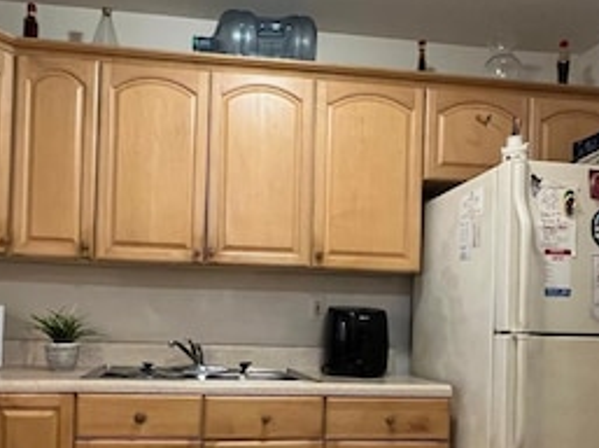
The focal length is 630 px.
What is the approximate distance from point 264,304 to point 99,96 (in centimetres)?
108

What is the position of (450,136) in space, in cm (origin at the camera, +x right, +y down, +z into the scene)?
(61, -33, 269)

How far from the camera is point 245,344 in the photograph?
2.70 m

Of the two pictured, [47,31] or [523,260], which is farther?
[47,31]

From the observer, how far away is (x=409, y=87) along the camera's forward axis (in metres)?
2.69

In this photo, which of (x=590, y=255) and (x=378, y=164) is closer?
(x=590, y=255)

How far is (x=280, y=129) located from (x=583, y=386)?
1.43m

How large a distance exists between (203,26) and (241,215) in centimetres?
94

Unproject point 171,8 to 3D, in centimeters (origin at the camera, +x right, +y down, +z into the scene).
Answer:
(-55, -88, 279)

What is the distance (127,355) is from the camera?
8.53ft

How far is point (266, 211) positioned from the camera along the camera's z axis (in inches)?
98.8

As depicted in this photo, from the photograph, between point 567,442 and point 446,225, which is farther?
point 446,225

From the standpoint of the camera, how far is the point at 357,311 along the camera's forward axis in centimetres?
254

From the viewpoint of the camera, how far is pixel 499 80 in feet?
9.09

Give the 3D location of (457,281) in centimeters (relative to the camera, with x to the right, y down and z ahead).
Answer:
(57, 22, 232)

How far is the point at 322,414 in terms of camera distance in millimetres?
2138

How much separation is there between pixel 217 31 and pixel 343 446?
1.71 metres

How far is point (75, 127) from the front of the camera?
95.2 inches

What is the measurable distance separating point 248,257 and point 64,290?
0.83 meters

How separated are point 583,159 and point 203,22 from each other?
165 centimetres

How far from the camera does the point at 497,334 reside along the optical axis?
79.3 inches
